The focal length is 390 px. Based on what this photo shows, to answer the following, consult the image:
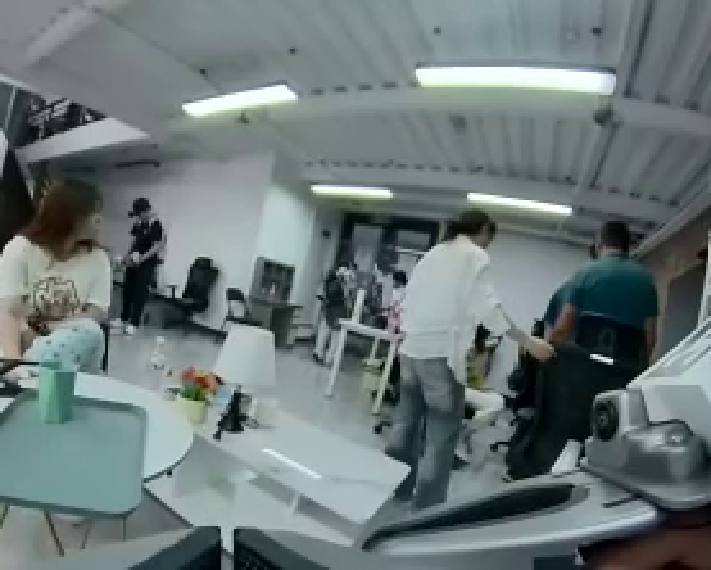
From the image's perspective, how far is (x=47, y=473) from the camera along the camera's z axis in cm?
33.7

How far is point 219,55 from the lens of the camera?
3140mm

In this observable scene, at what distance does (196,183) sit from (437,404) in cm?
483.7

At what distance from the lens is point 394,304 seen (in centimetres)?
353.1

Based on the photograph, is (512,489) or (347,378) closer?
(512,489)

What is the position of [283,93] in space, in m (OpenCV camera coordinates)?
(-0.507, -1.565, 3.036)

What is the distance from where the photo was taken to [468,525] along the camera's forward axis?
145mm

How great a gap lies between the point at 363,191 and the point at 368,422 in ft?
10.693

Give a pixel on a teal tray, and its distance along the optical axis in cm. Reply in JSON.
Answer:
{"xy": [39, 455], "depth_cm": 36.5}

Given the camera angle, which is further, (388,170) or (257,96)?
(388,170)

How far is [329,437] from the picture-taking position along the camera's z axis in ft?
4.782

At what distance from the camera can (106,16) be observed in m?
2.322

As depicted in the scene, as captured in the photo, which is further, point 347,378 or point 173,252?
point 173,252

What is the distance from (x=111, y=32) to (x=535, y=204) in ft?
15.446

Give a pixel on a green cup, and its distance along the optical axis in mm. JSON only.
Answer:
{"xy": [57, 391], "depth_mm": 456}

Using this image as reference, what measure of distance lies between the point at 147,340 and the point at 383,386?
2.643 meters

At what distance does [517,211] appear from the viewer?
550.5 centimetres

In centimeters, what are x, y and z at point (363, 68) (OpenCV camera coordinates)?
(14.3, -183.7, 324.4)

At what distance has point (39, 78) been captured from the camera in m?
2.974
